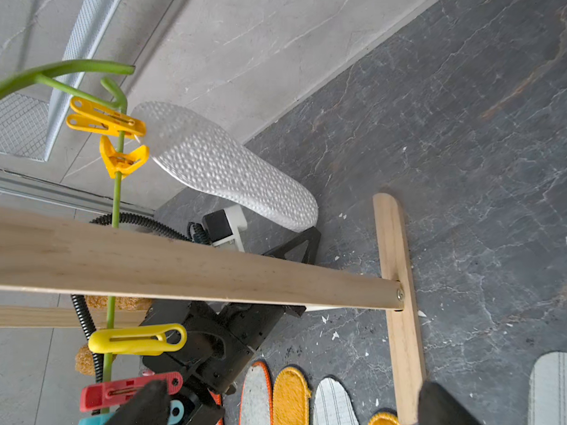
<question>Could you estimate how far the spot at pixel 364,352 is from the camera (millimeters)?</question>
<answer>344 millimeters</answer>
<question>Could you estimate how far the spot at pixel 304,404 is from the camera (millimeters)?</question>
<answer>378 millimeters</answer>
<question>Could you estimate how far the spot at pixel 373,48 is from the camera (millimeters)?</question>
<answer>435 millimeters</answer>
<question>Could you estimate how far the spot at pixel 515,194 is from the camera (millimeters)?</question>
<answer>272 millimeters</answer>
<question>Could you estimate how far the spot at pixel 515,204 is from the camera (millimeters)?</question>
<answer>270 millimeters</answer>
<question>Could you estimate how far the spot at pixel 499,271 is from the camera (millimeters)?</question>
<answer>267 millimeters</answer>
